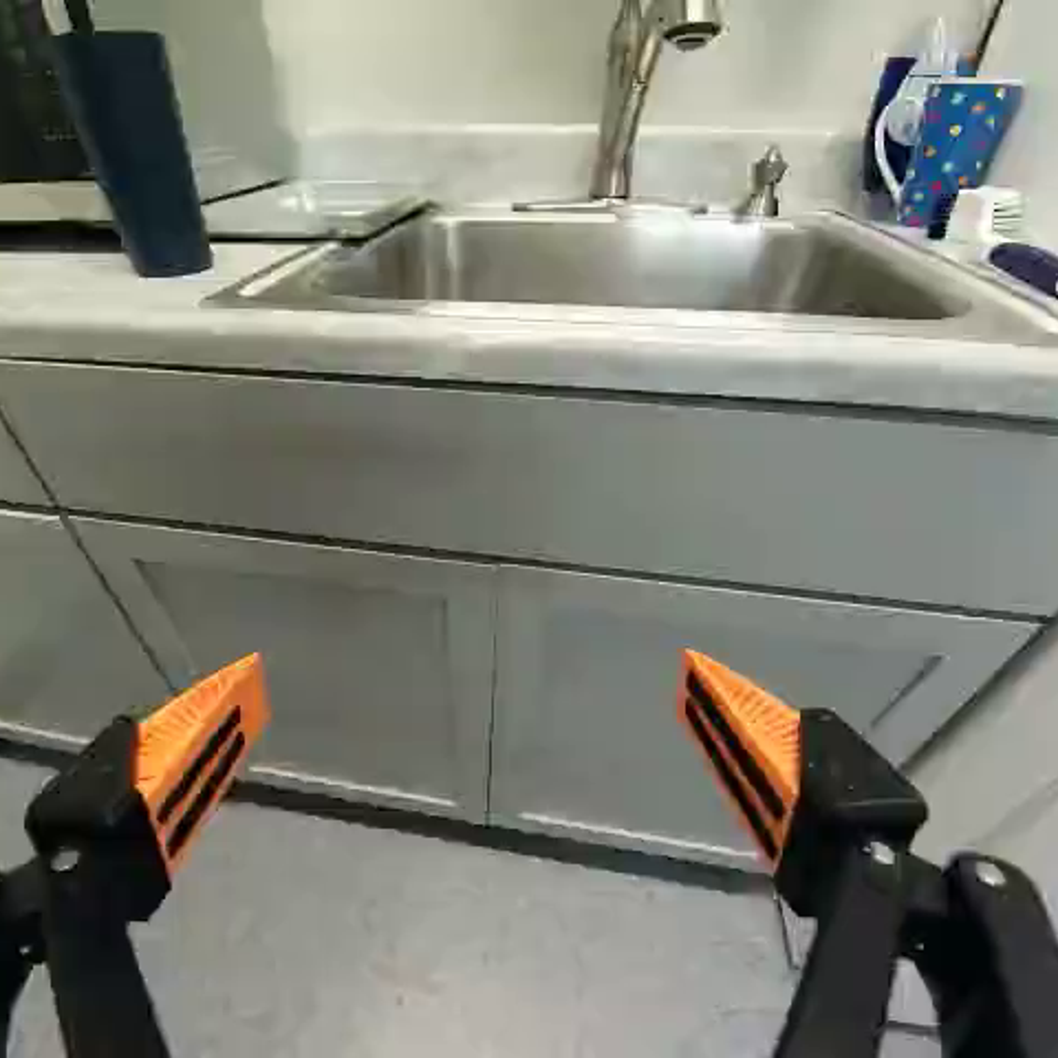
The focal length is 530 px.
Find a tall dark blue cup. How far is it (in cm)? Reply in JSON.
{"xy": [135, 150], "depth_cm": 42.1}
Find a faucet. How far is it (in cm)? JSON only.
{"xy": [633, 87], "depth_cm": 60.8}
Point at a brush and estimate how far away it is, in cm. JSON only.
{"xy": [1050, 272], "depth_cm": 41.2}
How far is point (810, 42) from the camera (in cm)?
67.1
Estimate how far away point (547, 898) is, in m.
0.903
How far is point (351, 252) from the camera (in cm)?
56.2
